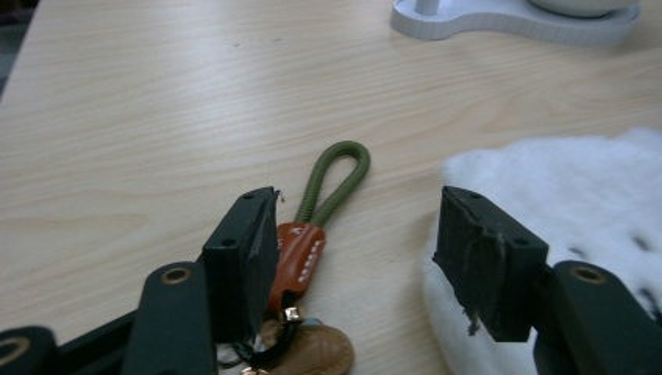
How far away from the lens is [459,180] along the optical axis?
14.8cm

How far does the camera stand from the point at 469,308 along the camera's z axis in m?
0.084

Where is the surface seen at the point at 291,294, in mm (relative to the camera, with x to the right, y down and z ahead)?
(-15, 39, 124)

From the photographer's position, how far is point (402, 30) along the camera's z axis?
0.296 metres

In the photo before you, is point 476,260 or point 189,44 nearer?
point 476,260

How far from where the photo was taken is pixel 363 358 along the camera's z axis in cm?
12.5

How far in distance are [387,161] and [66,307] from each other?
160mm

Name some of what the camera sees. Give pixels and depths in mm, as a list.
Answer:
- white plush [562, 188]: 148 mm
- white stand [516, 19]: 299 mm

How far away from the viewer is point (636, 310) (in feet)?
0.182

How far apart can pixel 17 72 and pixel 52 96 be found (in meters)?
0.043

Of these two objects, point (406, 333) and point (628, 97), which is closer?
point (406, 333)

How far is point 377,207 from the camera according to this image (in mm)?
171

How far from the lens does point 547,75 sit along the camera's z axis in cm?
26.3

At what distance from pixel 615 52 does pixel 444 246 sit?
0.322 metres

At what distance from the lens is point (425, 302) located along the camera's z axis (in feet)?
0.422

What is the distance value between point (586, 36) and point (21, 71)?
442 mm

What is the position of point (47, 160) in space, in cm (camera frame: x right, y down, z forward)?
(-15.2, -1.5, 18.0)
